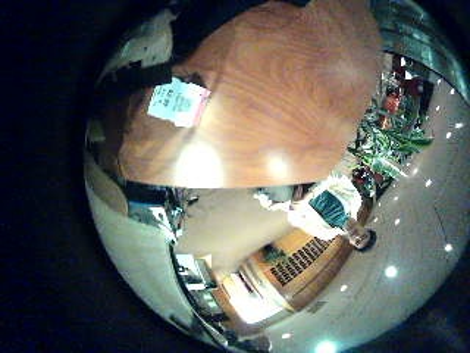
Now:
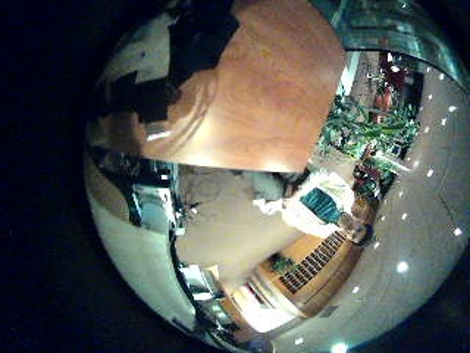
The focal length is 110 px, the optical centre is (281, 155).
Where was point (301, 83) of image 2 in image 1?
[354, 78]
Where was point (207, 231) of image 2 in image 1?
[204, 223]
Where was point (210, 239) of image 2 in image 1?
[207, 230]
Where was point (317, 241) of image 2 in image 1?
[310, 236]
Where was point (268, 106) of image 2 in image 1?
[320, 101]
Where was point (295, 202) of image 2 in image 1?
[304, 204]
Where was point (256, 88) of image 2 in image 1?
[313, 72]
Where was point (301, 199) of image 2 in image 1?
[310, 201]
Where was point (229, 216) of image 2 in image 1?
[228, 209]
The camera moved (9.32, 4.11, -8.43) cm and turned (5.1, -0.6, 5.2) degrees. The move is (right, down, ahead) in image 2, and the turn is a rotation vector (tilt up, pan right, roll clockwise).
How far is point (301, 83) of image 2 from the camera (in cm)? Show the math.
In image 1: (354, 78)
Lens distortion: too large to triangulate
Depth ≈ 28.8 cm
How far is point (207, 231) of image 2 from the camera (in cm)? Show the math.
In image 1: (204, 223)
Lens distortion: too large to triangulate
Depth ≈ 114.4 cm
